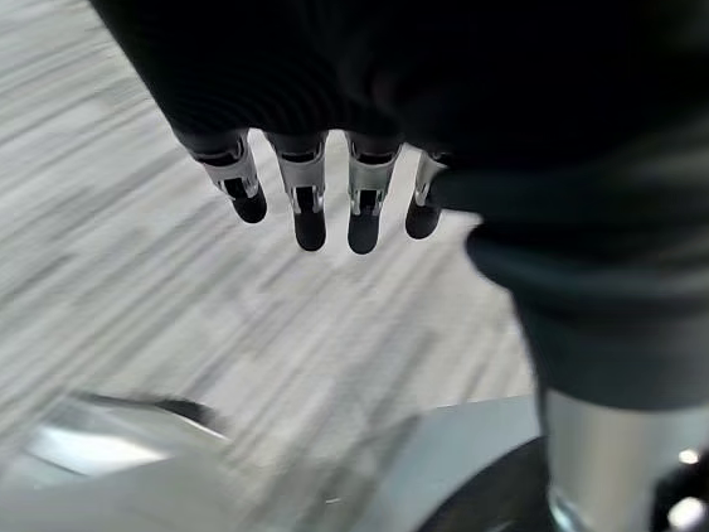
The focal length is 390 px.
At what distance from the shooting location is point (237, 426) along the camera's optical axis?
528 mm

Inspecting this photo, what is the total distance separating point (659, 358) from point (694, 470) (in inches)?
1.71

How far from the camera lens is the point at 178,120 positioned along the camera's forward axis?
104mm

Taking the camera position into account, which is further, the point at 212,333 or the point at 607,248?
the point at 212,333

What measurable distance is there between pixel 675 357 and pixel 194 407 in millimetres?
552

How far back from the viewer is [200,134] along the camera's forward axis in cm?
10.9

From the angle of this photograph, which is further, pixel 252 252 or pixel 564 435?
pixel 252 252

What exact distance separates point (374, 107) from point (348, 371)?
0.581m

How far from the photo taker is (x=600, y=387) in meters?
0.081

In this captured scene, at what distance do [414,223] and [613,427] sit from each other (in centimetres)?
12.1

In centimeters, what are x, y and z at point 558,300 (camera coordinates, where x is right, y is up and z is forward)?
(3.6, -0.6, 7.0)

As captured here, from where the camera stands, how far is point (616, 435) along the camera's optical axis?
8.6 cm

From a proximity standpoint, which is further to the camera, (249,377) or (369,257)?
(369,257)

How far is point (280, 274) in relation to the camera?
647 millimetres

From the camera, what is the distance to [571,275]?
2.62 inches

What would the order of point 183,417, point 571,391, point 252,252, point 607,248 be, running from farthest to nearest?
point 252,252 → point 183,417 → point 571,391 → point 607,248

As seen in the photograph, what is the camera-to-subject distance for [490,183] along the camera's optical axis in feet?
0.217

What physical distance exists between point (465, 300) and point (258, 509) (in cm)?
50.2

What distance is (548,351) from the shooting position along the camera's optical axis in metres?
0.079

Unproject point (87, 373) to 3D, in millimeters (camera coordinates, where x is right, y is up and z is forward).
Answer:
(-343, -139, 492)

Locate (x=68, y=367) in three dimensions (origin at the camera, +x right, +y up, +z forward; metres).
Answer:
(-0.365, -0.130, 0.488)

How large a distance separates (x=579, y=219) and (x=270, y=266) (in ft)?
1.998

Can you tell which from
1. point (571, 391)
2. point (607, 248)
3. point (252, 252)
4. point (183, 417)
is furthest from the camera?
point (252, 252)
